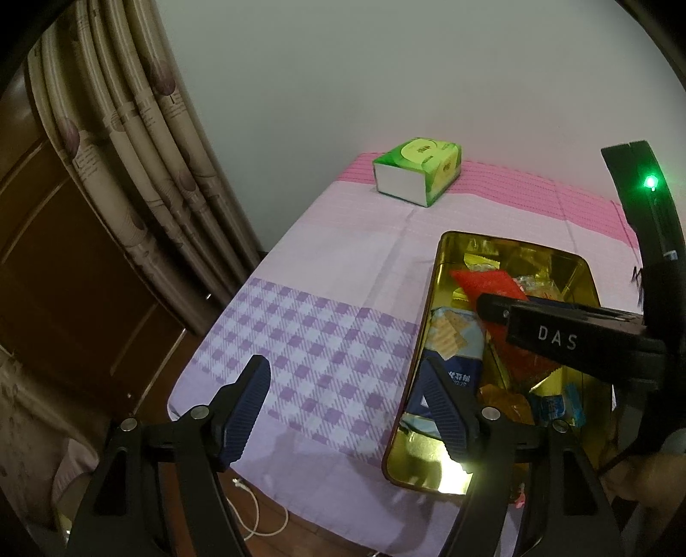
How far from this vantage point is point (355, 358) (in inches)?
9.32

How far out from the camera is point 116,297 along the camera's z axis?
662 mm

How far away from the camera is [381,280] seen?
11.34 inches

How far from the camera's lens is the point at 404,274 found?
28.7 centimetres

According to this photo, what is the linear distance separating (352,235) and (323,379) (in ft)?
0.650

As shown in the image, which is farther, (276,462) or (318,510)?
(276,462)

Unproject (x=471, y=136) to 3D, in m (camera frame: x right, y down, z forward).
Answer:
(0.245, -0.292, 0.396)

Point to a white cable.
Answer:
(257,519)

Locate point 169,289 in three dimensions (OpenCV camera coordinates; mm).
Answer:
(-564, -1, 724)

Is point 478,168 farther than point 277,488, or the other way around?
point 478,168

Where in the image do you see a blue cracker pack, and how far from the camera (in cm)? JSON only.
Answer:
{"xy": [454, 339], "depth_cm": 21.1}

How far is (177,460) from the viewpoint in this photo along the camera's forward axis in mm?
48

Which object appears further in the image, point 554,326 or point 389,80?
point 389,80

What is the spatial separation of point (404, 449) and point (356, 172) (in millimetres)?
457

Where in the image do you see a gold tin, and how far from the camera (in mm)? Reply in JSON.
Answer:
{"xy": [437, 275], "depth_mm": 221}

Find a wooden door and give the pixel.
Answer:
(64, 279)

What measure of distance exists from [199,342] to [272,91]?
35.99 inches

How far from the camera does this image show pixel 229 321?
293 mm

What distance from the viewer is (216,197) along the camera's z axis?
78.0cm

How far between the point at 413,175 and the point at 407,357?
251 millimetres

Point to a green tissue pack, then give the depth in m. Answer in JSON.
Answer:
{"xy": [418, 172], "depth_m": 0.327}

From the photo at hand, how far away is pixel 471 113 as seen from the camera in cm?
35.9
